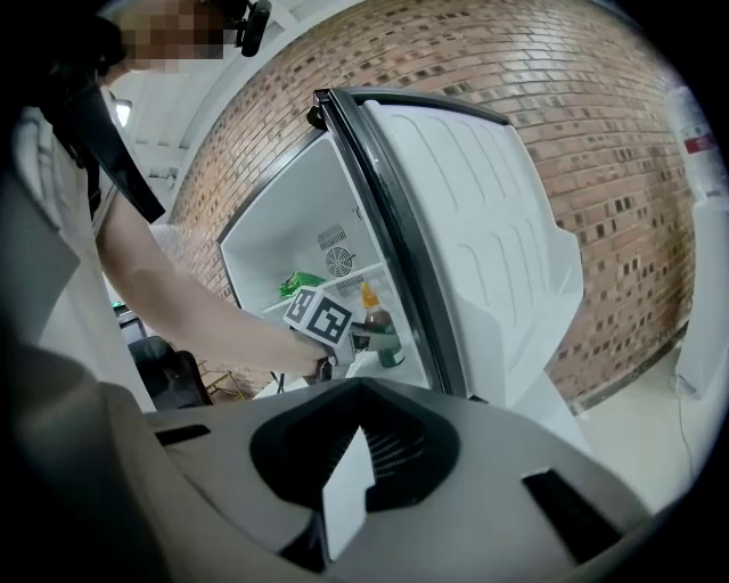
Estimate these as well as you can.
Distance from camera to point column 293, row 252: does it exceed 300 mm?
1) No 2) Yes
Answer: 2
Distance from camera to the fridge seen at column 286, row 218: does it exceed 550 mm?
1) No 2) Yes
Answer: 1
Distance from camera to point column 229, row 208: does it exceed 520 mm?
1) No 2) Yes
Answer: 2
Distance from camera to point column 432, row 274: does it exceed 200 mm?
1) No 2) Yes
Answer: 1
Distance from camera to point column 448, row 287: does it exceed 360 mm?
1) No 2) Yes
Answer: 1
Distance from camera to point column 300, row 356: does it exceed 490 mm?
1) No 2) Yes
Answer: 1
